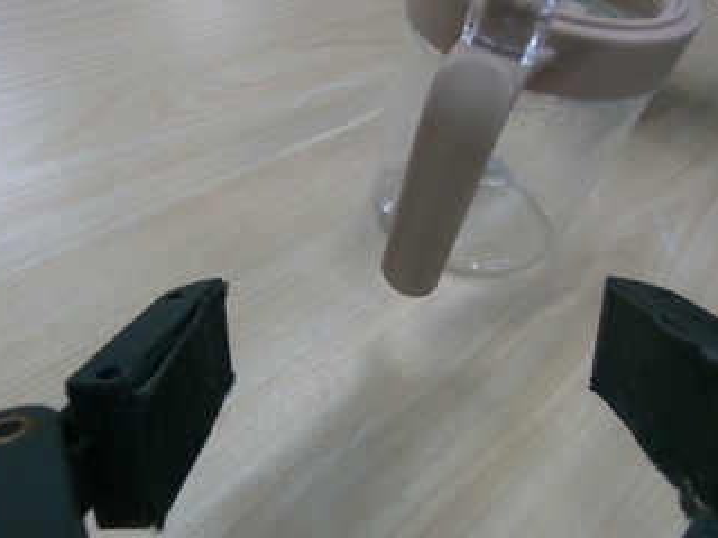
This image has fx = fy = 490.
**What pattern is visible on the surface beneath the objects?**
The surface displays a pale wood-grain pattern of streaks and curved lines.

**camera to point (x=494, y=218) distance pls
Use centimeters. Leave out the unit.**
15.9

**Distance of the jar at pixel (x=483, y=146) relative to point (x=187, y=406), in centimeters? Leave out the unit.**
7.9

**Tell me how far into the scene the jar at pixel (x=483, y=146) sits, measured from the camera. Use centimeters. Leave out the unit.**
10.6

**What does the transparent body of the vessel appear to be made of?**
Clear glass or plastic

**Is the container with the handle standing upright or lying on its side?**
The container is standing upright.

